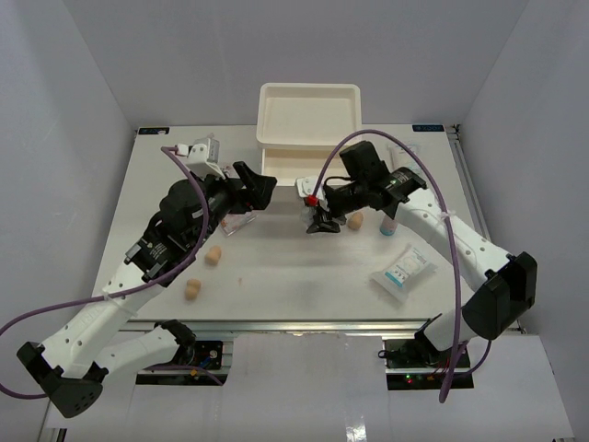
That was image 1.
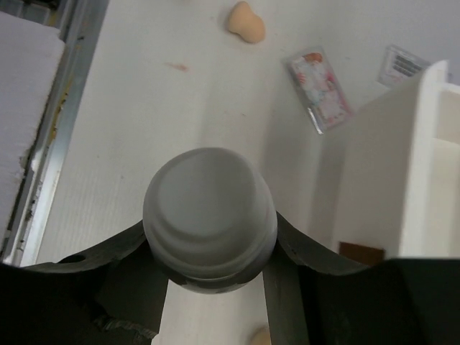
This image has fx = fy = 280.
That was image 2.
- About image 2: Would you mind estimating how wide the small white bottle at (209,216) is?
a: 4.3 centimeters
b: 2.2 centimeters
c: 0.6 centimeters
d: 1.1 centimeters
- a: 4.3 centimeters
